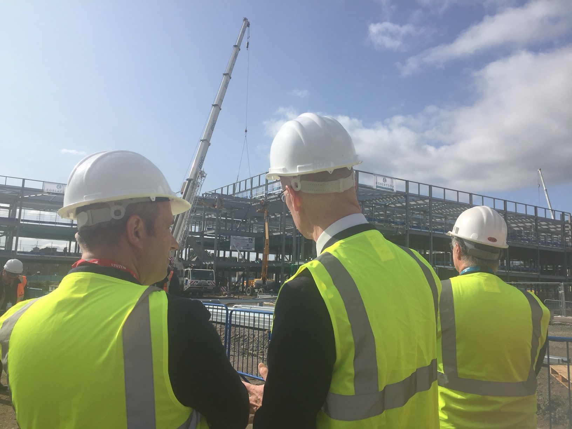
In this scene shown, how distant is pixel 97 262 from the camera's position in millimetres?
1515

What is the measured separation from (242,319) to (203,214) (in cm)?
2661

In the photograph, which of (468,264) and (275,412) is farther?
(468,264)

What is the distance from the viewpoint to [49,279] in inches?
1201

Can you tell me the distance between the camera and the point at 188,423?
1.36m

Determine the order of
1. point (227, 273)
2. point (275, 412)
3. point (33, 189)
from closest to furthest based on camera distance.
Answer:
point (275, 412)
point (33, 189)
point (227, 273)

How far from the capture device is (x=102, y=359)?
1.24 m

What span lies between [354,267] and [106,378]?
0.91 meters

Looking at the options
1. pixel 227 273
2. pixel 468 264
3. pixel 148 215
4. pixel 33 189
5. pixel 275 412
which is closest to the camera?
pixel 275 412

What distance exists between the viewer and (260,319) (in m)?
9.99

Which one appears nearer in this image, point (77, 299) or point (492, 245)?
point (77, 299)

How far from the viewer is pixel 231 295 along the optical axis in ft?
100

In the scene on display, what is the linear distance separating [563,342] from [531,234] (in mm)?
34804

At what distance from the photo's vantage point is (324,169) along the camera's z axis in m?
1.71

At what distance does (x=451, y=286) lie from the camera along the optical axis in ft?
8.06

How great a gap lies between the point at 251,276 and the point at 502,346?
42182 mm

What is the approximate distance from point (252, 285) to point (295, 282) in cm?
3140

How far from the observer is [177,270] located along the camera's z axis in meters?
23.6

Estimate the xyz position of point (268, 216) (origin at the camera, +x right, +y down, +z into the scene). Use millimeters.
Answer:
(-1637, 182, 36406)

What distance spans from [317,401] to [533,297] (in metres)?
2.00

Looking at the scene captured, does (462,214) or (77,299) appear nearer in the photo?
(77,299)

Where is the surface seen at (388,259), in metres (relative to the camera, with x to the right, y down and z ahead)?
(0.40, 0.18, 1.53)

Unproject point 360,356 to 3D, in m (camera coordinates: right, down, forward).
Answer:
(0.25, 0.48, 1.30)
